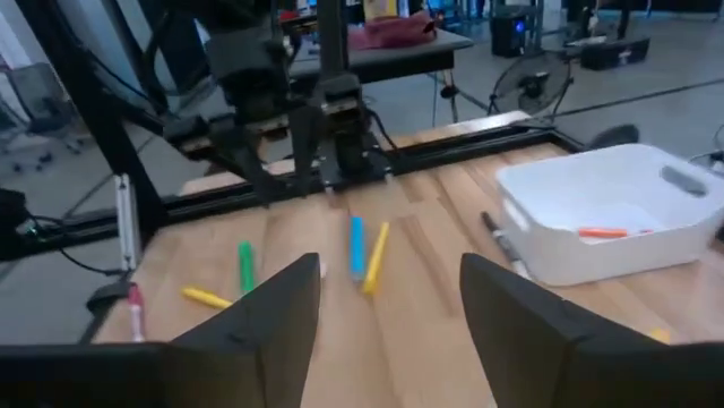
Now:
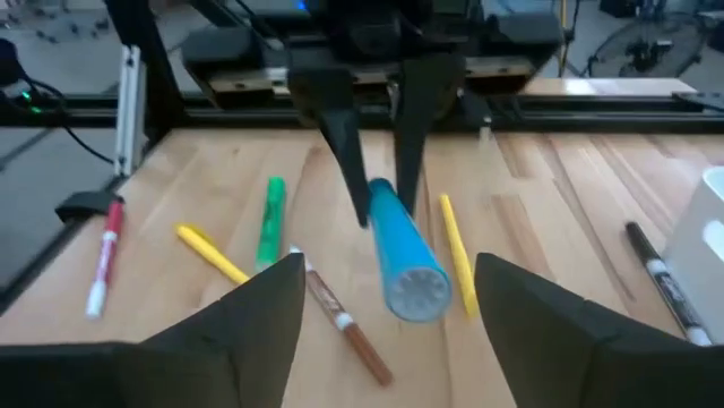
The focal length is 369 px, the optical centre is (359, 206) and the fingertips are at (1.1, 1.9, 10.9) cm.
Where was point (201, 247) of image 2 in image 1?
[204, 297]
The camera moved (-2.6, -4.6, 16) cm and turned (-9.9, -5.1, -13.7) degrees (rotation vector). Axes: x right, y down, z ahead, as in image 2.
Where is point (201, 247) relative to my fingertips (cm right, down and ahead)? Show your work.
Same point in image 1: (204, 297)
Lens distortion: small
Without the rotation = (204, 297) rotated by (9.9, 5.1, 13.7) degrees = (235, 197)
Shift in y = 197 - 247 = -50 px
Pixels from centre = 197 - 206 = -9 px
Depth = (focal length × move down - pixels from centre × move ahead) / shift = (369 × (-4.6) - (-9) × 16) / (-50) = (-1697.4 - (-144)) / (-50) = -1553.4 / (-50) = 31.1 cm
Right of the camera = (x - centre x) × depth / focal length = (201 - 359) × 31.1 / 369 = -13.3 cm
Down from the camera = (y - centre y) × depth / focal length = (247 - 206) × 31.1 / 369 = 3.5 cm
From the fingertips = (right, down, depth) - fingertips = (-13.3, 3.5, 31.1) - (1.1, 1.9, 10.9) = (-14.4, 1.6, 20.2) cm
If I closed now, would that point be between the fingertips? no
